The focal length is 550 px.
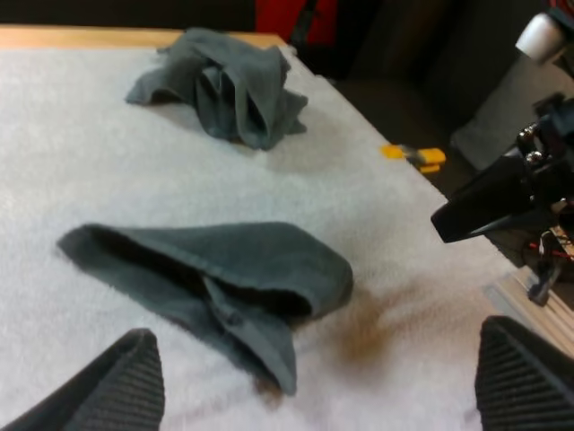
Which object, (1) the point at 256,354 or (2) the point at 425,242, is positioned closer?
(1) the point at 256,354

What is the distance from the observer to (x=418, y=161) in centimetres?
85.8

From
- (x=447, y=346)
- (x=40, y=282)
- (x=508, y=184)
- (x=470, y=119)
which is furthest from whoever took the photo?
(x=470, y=119)

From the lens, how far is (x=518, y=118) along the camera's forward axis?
1.335 metres

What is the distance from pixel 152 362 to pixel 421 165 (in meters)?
0.808

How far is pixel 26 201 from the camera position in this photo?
1.683 ft

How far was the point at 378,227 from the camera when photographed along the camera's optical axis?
677mm

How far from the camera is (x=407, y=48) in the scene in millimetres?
1565

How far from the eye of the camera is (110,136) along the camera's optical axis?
622 mm

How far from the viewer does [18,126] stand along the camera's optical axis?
0.582 m

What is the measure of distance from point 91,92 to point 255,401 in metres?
0.435

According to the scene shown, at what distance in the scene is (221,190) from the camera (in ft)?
2.045

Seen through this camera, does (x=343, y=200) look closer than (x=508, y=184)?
No

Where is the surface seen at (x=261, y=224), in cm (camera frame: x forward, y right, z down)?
(56.0, -3.8, -0.1)

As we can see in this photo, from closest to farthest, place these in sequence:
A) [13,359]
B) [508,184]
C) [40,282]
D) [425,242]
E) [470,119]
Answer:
[508,184]
[13,359]
[40,282]
[425,242]
[470,119]

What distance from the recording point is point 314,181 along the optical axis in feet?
2.294

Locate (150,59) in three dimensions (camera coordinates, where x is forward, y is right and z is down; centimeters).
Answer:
(77.0, -20.7, -23.1)

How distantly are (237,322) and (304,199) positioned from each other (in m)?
0.232

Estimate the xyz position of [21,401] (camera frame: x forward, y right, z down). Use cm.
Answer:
(38.2, -19.2, 12.3)

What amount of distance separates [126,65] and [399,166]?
0.407m

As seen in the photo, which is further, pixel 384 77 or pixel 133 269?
pixel 384 77

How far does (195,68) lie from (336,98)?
296mm

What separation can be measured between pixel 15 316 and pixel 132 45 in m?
0.479
